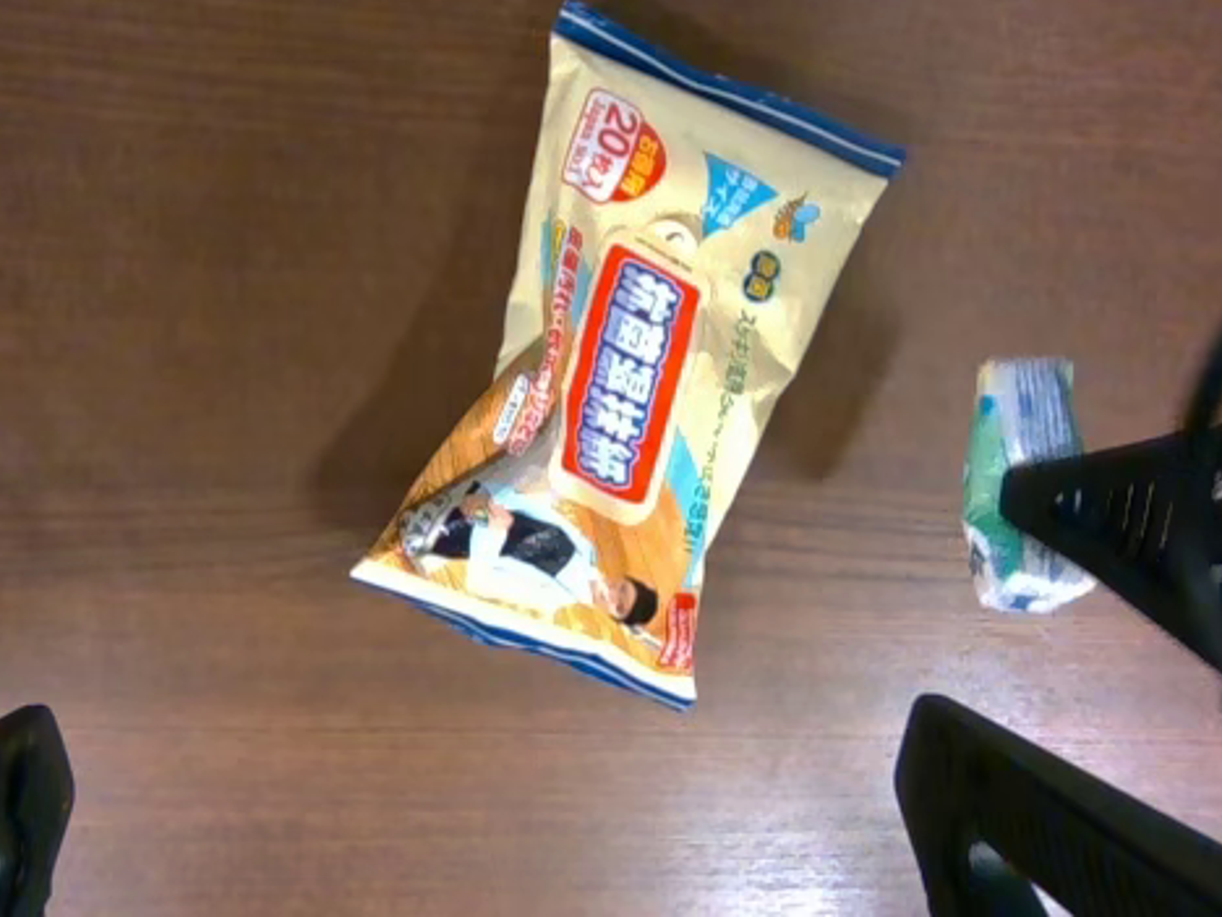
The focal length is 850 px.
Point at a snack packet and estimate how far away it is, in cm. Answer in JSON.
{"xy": [706, 189], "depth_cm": 30.4}
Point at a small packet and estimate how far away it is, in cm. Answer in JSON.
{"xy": [1024, 429], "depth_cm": 26.4}
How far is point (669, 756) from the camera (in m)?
0.35
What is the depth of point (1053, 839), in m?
0.07
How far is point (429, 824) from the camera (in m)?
0.34
